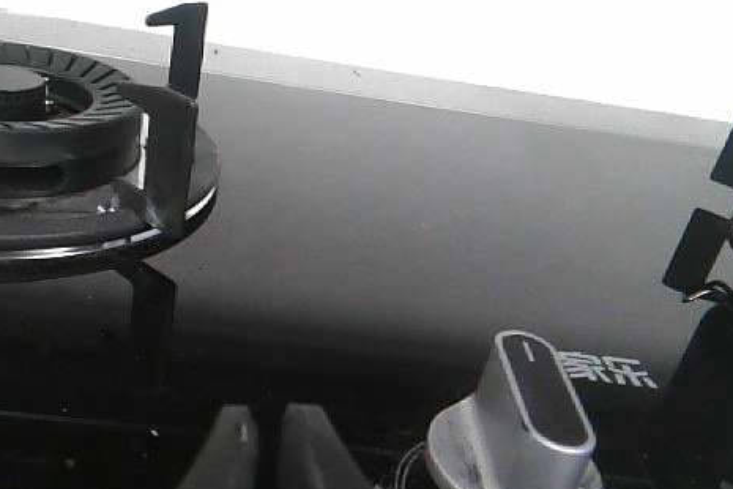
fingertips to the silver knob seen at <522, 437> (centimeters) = 7.4
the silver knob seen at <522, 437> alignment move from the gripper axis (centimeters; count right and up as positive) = (5.4, -2.6)
